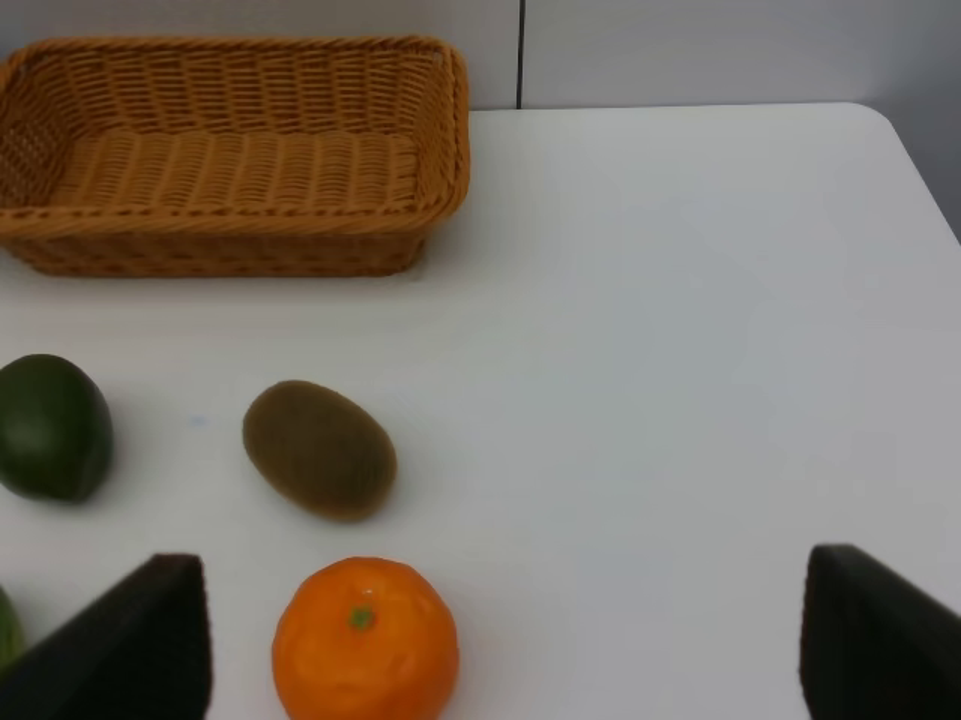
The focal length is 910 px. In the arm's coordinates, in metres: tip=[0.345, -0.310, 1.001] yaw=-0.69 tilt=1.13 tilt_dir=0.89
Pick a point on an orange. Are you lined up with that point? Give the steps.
Orange: at (367, 642)
Spot straight below the gripper: below the picture
Gap right in the picture ≈ -0.040 m
Gap up in the picture ≈ 0.093 m
Picture right, in the arm's axes = (cos(yaw), sin(yaw)) = (cos(-0.69), sin(-0.69)) = (0.771, -0.637)
Picture up, in the arm's axes = (-sin(yaw), cos(yaw)) = (0.637, 0.771)
Move = gap right * picture right + gap up * picture up = -0.040 * (0.771, -0.637) + 0.093 * (0.637, 0.771) = (0.028, 0.097) m
New position = tip + move = (0.345, -0.310) + (0.028, 0.097) = (0.373, -0.213) m
Length of the move = sqrt(0.028^2 + 0.097^2) = 0.101 m
Lined up (within 0.02 m)? 0.101 >= 0.02, so no
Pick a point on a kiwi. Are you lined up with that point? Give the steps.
Kiwi: at (319, 447)
Spot straight below the gripper: below the picture
Gap right in the picture ≈ -0.070 m
Gap up in the picture ≈ 0.192 m
Picture right, in the arm's axes = (cos(yaw), sin(yaw)) = (cos(-0.69), sin(-0.69)) = (0.771, -0.637)
Picture up, in the arm's axes = (-sin(yaw), cos(yaw)) = (0.637, 0.771)
Move = gap right * picture right + gap up * picture up = -0.070 * (0.771, -0.637) + 0.192 * (0.637, 0.771) = (0.068, 0.193) m
New position = tip + move = (0.345, -0.310) + (0.068, 0.193) = (0.413, -0.117) m
Length of the move = sqrt(0.068^2 + 0.193^2) = 0.205 m
Lined up (within 0.02 m)? 0.205 >= 0.02, so no
